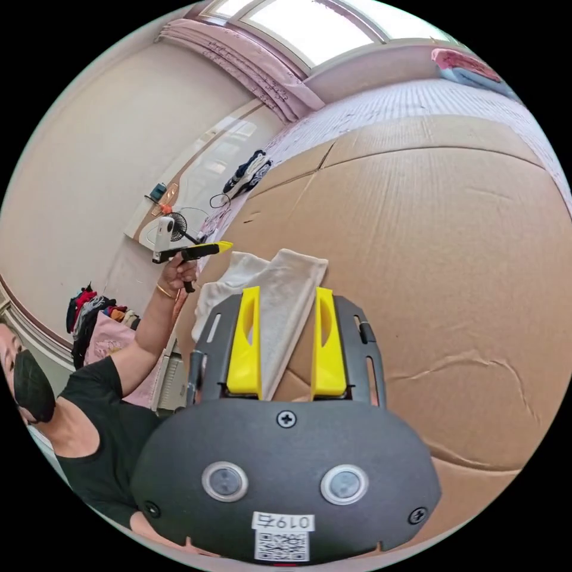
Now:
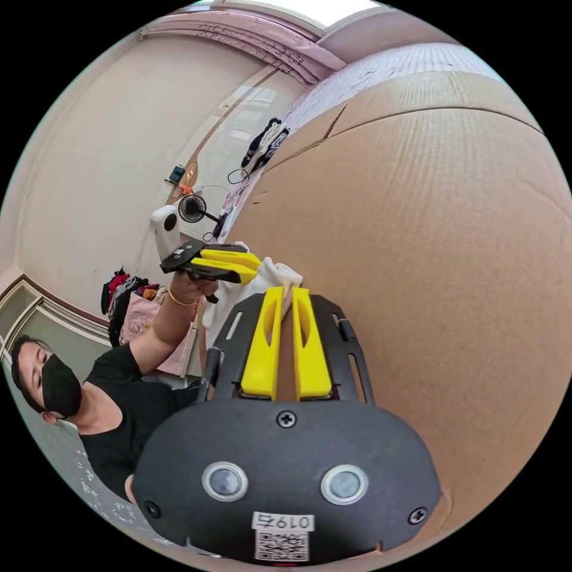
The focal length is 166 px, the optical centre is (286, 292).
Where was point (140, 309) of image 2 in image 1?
[107, 331]
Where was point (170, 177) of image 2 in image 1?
[150, 194]
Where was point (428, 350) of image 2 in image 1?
[434, 284]
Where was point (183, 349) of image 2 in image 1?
[153, 379]
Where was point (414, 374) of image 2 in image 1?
[432, 299]
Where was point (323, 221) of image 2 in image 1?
[335, 229]
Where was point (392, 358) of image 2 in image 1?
[415, 296]
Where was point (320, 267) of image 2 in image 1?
[342, 257]
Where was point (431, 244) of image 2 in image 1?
[417, 233]
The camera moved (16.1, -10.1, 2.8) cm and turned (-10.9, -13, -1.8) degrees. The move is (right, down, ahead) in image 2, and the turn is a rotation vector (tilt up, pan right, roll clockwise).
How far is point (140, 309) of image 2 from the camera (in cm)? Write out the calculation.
Same point in image 1: (107, 331)
Lens distortion: too large to triangulate
Depth: about 159.0 cm
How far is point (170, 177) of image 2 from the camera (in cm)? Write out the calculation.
Same point in image 1: (150, 194)
Lens distortion: too large to triangulate
Depth: about 148.5 cm
